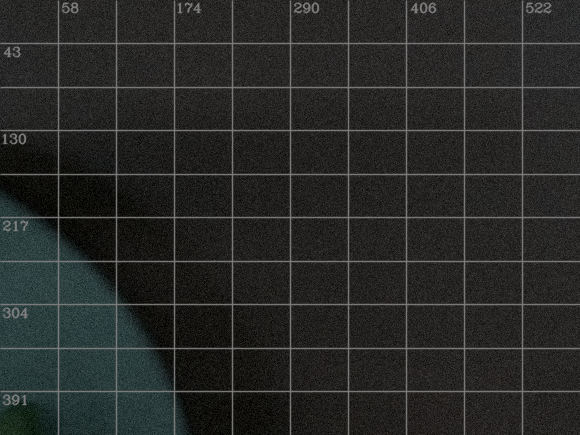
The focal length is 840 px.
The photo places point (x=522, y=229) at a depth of 8.9 in.
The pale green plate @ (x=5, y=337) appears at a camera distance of 9.9 in.
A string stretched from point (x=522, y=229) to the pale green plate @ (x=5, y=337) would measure 5.9 in.
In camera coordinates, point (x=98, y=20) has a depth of 9.4 in.
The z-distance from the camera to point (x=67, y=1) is 9.4 in.
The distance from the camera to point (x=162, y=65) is 9.4 in.
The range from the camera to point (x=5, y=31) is 9.6 in.
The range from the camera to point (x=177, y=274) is 9.7 in.
